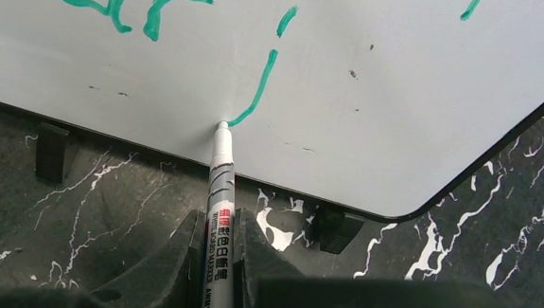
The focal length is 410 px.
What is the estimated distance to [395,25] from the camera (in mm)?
162

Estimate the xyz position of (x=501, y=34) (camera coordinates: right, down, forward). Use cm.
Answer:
(8.9, -4.6, 16.7)

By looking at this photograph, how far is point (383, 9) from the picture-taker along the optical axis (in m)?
0.157

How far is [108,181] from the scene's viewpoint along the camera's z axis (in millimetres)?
216

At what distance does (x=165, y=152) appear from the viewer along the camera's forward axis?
8.02 inches

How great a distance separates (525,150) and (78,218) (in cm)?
33.1

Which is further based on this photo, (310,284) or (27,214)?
(27,214)

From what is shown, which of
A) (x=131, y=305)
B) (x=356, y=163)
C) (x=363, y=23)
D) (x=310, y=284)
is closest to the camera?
(x=310, y=284)

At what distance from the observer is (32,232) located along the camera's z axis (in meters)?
0.198

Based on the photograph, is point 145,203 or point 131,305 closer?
point 131,305

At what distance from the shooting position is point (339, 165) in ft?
0.705

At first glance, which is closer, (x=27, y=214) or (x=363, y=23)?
(x=363, y=23)

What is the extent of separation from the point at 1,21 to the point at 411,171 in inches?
7.83

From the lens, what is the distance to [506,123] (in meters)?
0.200

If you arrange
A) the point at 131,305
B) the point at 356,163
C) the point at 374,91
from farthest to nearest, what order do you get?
the point at 356,163
the point at 374,91
the point at 131,305

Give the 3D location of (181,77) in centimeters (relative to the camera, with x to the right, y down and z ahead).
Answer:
(-3.9, -3.3, 17.4)

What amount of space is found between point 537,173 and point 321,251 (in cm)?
20.3

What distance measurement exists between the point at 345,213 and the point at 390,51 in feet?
0.314

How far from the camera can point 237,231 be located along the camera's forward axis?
12.3 cm

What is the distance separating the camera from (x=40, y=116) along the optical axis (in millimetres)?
184

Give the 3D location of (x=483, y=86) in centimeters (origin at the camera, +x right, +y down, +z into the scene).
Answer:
(9.1, -2.9, 18.4)

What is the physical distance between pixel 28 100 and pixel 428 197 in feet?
0.694

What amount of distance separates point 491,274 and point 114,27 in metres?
0.299
